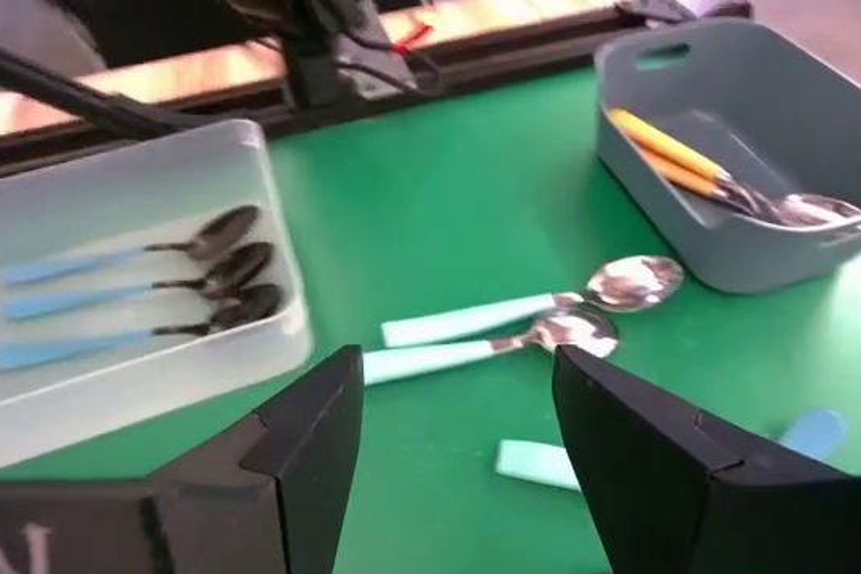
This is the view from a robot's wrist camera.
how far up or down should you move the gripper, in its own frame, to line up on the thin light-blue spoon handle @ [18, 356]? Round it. The up/down offset of the thin light-blue spoon handle @ [18, 356] from the tool axis, in the tool frame, is 0.11 m down.
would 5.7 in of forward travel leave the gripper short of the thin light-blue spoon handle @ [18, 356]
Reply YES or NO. YES
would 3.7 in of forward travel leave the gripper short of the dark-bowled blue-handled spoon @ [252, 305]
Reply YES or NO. YES
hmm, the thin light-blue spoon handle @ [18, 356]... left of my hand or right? It's left for the thin light-blue spoon handle @ [18, 356].
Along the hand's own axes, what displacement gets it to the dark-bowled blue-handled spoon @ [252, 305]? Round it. The fingertips will meet the dark-bowled blue-handled spoon @ [252, 305] after a gripper-frame move of 0.12 m left, 0.07 m down and 0.21 m forward.
